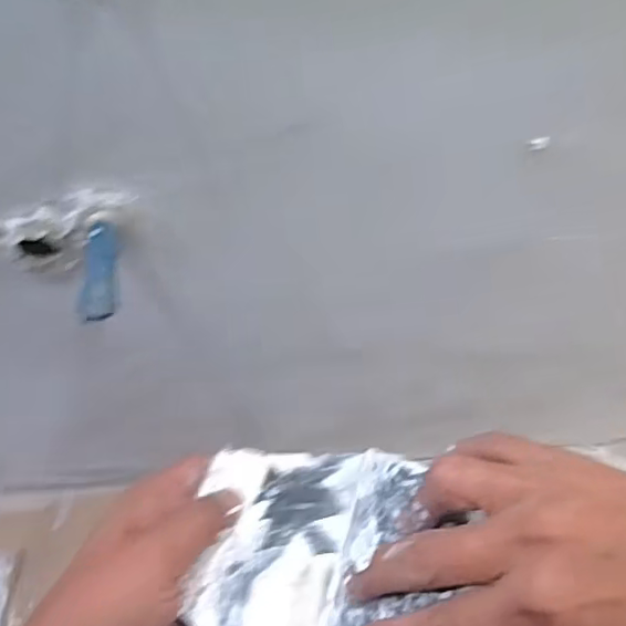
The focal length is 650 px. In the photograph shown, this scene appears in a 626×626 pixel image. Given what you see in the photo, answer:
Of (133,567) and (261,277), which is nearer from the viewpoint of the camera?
(133,567)

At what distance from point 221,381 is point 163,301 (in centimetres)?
12.1

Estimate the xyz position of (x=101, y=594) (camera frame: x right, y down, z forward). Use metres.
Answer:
(-0.091, 0.121, 0.279)

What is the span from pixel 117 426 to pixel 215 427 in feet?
0.362

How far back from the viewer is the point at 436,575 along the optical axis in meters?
0.258

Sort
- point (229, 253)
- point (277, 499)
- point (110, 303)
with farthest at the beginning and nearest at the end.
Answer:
1. point (229, 253)
2. point (110, 303)
3. point (277, 499)

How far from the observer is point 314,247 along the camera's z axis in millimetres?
772

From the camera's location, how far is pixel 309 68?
0.749 metres

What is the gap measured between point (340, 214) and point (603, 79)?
1.411 ft

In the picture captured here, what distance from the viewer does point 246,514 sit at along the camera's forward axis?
1.113 ft

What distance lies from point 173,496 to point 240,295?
0.438 metres

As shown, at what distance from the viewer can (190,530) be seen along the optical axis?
0.308 metres

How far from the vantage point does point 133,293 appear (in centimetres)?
67.8

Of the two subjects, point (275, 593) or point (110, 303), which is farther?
point (110, 303)

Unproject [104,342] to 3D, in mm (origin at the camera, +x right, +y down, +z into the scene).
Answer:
(-215, 30, 668)

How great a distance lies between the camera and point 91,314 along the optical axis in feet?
1.477

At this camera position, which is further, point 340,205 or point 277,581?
point 340,205

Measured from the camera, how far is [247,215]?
74.0cm

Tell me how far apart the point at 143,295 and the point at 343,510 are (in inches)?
16.49

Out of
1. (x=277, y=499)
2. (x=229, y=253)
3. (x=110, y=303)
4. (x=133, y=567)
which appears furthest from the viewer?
(x=229, y=253)

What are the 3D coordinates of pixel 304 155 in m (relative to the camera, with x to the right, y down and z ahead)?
(-0.010, -0.184, 0.754)

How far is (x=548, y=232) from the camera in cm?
92.7

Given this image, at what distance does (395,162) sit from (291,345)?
0.837ft
